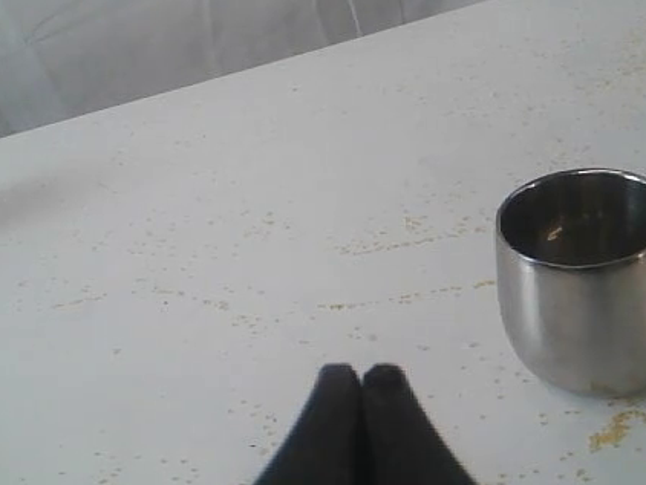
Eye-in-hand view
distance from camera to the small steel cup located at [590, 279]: 11 in
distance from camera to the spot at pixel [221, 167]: 22 in
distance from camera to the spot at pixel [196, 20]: 30 in
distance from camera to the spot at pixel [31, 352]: 17 in
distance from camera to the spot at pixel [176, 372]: 15 in
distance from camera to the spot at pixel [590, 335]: 11 in
